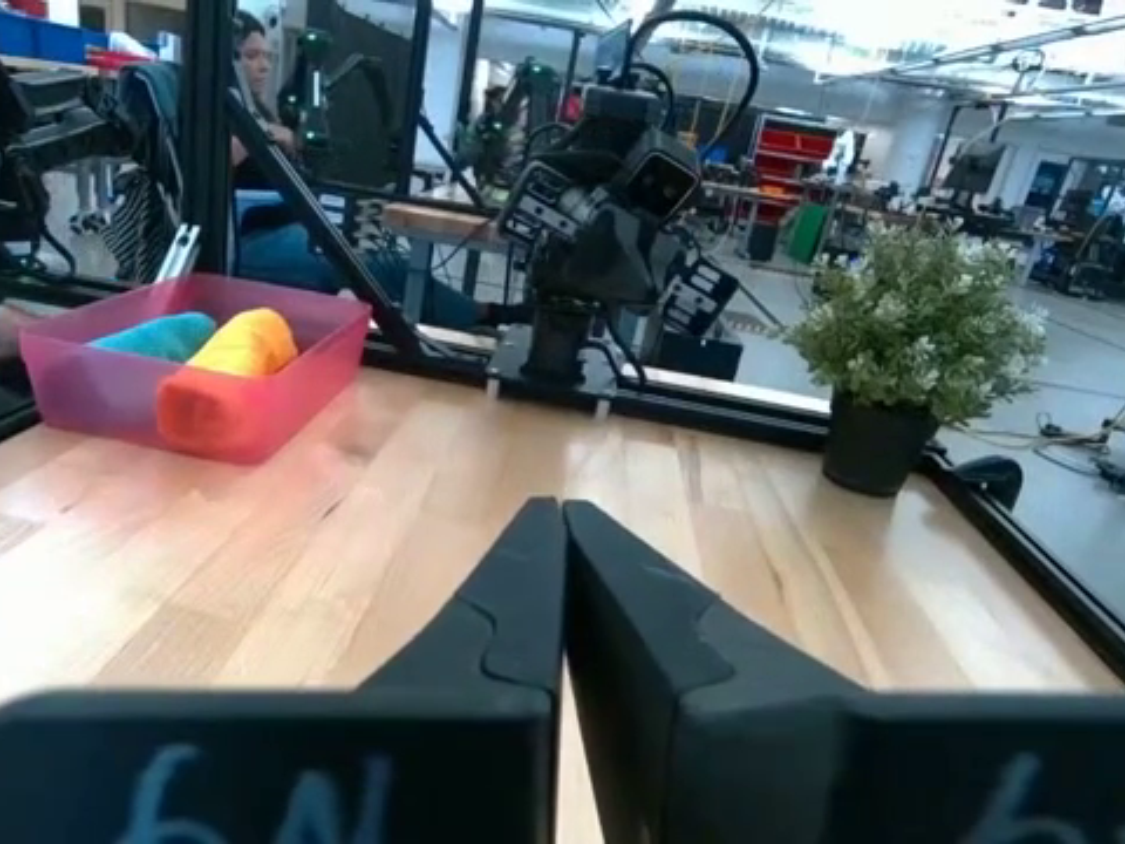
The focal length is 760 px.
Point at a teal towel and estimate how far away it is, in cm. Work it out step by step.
Position in the image: (169, 338)
Endpoints: (99, 337), (207, 337)
Size in the image = 207 - 99 = 108 px
Real size: about 8.6 cm
Distance = focal length * real size / size in the image = 760 * 8.6 / 108 = 60.5 cm
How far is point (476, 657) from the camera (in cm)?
6.3
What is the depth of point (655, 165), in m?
0.575
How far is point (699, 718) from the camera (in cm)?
6.1
